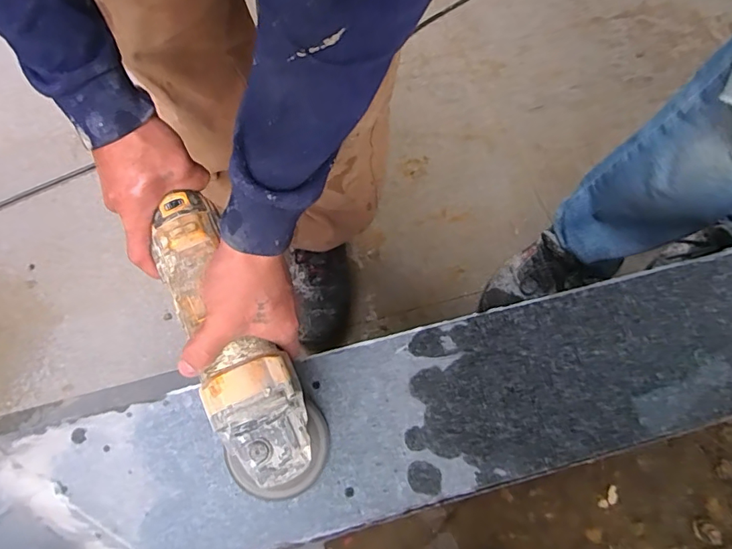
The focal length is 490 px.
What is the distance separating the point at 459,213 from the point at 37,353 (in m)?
0.836

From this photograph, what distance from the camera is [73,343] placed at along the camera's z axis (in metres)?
0.847

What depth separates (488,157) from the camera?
3.407ft

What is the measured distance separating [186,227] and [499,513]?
416 millimetres

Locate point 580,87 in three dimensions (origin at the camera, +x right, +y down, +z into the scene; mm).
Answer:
(473, -417, 1124)

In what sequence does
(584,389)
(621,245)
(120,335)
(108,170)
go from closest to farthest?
(108,170) < (584,389) < (621,245) < (120,335)

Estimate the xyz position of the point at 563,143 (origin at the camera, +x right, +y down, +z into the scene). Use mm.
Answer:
(413, -277, 1062)

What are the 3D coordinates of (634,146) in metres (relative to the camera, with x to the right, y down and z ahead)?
(0.358, -0.172, 0.684)

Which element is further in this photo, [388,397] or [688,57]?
[688,57]

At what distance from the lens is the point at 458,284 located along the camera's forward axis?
0.931m

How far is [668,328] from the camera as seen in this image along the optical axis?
0.493m

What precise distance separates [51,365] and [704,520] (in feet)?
3.118

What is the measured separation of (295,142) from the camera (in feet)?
1.016

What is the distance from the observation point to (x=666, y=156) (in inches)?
24.94

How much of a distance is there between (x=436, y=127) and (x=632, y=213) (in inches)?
19.62

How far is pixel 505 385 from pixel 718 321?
0.726ft

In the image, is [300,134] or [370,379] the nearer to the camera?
[300,134]

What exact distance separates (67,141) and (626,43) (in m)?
1.289

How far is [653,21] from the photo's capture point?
123.8 centimetres

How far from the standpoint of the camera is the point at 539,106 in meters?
1.106

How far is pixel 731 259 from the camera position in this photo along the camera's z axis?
0.525m

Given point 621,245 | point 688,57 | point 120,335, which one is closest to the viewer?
point 621,245

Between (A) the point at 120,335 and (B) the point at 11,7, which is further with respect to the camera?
(A) the point at 120,335
